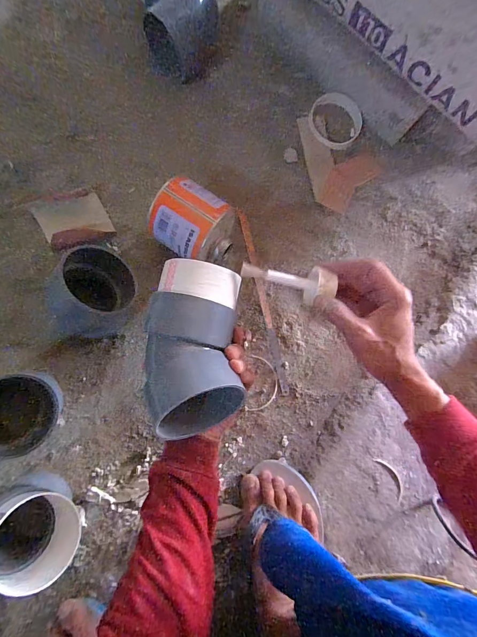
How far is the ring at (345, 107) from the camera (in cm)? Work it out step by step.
Opposite edges: (335, 92), (335, 150)
True span ≈ 9.8 cm
Span in the image = 150 - 92 = 58 px
Focal length ≈ 320 px
Depth = focal length · true span / span in the image = 320 · 9.8 / 58 = 54.1 cm
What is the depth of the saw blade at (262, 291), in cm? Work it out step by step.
Opposite edges: (241, 210), (286, 395)
True span ≈ 30.2 cm
Span in the image = √((286 - 241)² + (395 - 210)²) = 190 px
Depth = focal length · true span / span in the image = 320 · 30.2 / 190 = 50.9 cm
